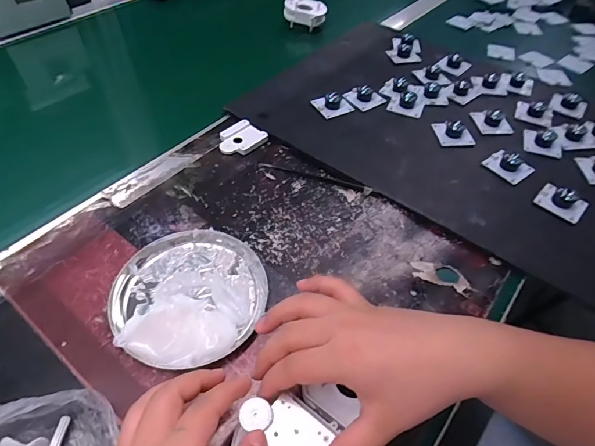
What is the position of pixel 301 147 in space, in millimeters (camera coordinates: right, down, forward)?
(5, -91, 473)

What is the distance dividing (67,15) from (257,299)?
64.9 cm

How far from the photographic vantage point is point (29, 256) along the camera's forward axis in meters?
0.364

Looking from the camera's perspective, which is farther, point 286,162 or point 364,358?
point 286,162

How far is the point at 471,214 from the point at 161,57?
67.5 cm

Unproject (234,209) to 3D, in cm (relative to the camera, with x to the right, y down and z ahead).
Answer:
(-6.6, -1.4, 41.1)

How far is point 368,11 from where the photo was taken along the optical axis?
2.433 feet

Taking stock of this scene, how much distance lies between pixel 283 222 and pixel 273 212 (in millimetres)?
18

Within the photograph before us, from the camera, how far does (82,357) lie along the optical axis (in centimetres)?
30.8

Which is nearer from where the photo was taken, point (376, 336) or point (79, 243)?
point (376, 336)

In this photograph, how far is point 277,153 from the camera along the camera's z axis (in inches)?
18.56

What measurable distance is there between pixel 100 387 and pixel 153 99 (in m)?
0.698

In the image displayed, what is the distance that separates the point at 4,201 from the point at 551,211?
93.4 cm

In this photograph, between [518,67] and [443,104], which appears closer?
[443,104]

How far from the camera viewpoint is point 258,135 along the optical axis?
479 millimetres

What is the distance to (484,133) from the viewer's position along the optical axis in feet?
1.637

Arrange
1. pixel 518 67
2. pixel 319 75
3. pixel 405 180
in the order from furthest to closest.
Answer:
pixel 518 67
pixel 319 75
pixel 405 180

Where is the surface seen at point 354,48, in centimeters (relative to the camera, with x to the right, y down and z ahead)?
(9.4, -29.1, 65.7)

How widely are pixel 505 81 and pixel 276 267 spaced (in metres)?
0.451

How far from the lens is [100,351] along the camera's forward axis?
310mm

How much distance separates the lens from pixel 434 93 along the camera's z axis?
0.546 metres

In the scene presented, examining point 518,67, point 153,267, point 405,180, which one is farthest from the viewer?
point 518,67

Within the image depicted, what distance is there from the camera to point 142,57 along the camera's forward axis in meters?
0.814
